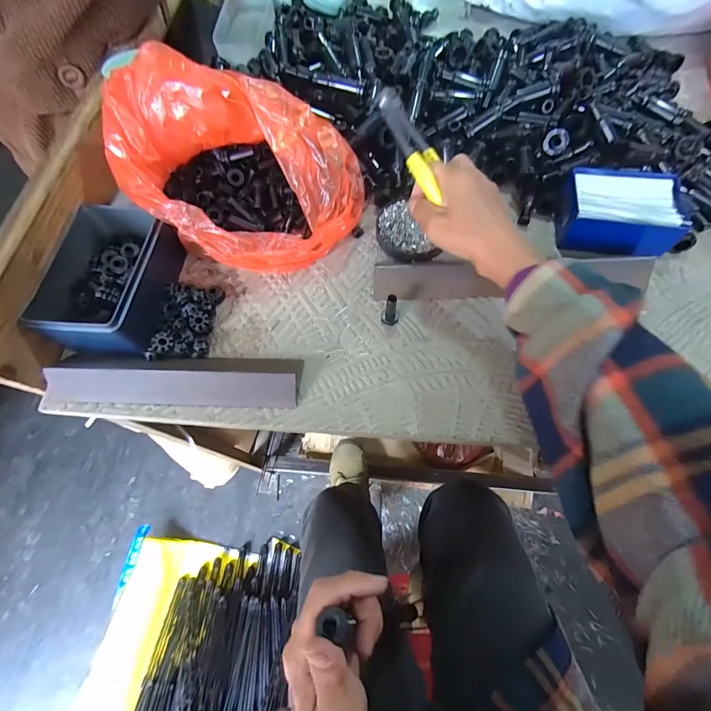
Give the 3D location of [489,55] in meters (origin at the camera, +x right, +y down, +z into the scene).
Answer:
(0.172, -0.386, 0.465)

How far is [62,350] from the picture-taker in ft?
1.254

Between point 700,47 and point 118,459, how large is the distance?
1650mm

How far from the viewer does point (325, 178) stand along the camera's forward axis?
0.408 metres

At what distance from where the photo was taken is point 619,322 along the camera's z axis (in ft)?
0.775

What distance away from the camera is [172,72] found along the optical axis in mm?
336

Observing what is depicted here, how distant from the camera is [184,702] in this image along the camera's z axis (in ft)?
2.802

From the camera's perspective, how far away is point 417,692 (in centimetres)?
41.8

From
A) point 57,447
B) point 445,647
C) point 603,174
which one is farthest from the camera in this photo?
point 57,447

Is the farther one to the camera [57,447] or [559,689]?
[57,447]

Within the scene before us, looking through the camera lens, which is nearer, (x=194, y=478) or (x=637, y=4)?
(x=637, y=4)

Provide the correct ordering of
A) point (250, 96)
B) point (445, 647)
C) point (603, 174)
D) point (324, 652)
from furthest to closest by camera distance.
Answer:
point (445, 647) > point (603, 174) > point (250, 96) > point (324, 652)

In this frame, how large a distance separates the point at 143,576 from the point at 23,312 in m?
0.946

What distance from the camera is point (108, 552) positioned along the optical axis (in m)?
1.079

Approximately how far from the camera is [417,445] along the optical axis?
0.980m

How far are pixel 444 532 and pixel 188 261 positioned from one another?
51.0cm

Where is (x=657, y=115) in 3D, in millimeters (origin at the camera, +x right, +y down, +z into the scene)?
(374, -298, 448)

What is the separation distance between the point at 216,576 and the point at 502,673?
825mm

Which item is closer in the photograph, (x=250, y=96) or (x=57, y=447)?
(x=250, y=96)

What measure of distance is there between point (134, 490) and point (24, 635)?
0.444 meters

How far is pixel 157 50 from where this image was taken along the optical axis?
341 mm

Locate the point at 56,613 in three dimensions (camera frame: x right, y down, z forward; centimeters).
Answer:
(-84.7, 72.9, 102.3)
